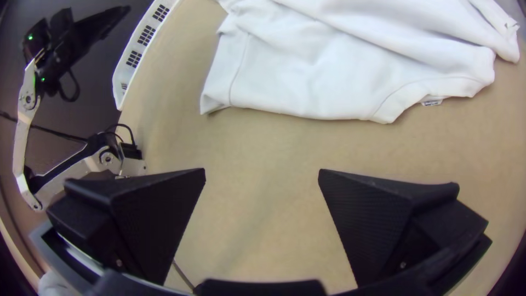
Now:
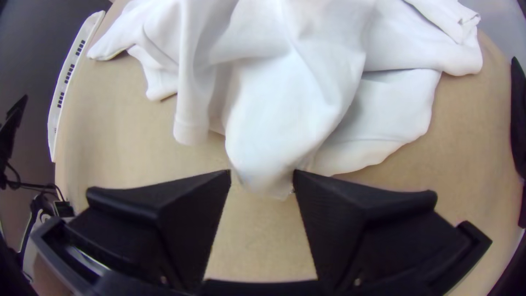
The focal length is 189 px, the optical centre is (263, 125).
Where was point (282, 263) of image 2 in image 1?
[415, 172]
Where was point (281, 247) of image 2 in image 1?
[416, 155]
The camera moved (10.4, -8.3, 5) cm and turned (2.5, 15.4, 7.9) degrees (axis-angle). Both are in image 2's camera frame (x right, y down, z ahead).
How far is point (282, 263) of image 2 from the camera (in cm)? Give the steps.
Same point in image 1: (415, 172)
Lens distortion: too large to triangulate
Depth ≈ 13.1 cm
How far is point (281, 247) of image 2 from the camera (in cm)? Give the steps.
Same point in image 1: (416, 155)
Lens distortion: too large to triangulate
Depth ≈ 13.5 cm
